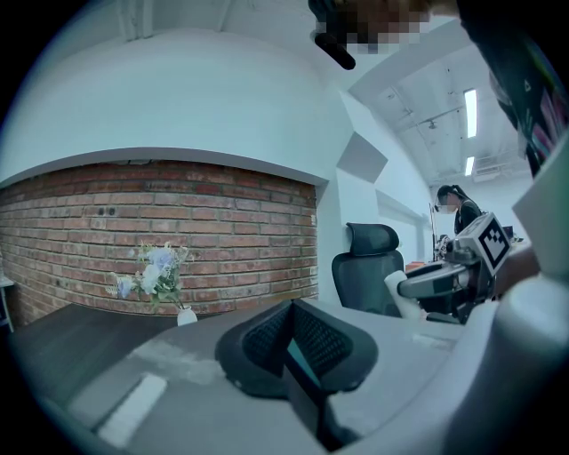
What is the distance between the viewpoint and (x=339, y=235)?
0.64 m

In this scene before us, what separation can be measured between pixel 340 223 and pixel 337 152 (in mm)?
382

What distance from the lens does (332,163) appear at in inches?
26.37

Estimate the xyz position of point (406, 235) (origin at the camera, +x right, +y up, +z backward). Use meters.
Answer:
(1.688, -0.099, -1.517)

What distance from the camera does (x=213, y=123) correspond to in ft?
1.40

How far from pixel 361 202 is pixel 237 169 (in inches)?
27.30

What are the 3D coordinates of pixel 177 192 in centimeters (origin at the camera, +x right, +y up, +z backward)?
(-46.0, 15.4, -46.2)

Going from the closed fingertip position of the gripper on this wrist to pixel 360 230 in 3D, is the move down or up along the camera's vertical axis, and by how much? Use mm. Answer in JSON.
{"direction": "up", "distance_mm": 46}

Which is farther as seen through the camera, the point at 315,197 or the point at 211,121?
the point at 315,197

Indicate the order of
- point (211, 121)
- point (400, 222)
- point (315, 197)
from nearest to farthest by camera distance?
point (211, 121) → point (315, 197) → point (400, 222)

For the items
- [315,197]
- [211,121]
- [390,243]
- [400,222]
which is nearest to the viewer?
[211,121]

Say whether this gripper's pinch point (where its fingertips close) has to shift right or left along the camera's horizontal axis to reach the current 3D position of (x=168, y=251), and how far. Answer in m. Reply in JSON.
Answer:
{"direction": "left", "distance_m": 0.290}

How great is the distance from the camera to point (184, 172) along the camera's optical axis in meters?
0.48

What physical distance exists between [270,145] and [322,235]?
1.757 feet

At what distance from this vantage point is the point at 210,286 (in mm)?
496

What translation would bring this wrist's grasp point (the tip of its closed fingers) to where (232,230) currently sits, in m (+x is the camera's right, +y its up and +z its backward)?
(-0.246, 0.046, -0.454)

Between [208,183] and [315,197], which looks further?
[315,197]

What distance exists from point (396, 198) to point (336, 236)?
1037mm

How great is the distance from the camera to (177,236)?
0.45 meters

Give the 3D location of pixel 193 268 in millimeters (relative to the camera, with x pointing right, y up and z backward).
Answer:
(-382, -164, -472)

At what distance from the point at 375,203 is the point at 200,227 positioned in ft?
3.32

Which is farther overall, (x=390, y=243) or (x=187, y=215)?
(x=390, y=243)

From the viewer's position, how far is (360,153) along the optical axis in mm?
624

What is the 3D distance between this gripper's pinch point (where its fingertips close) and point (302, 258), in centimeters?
62.3

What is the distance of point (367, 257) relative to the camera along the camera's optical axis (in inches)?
21.89

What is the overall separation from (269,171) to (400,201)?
140.8cm

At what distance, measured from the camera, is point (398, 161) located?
1.39m
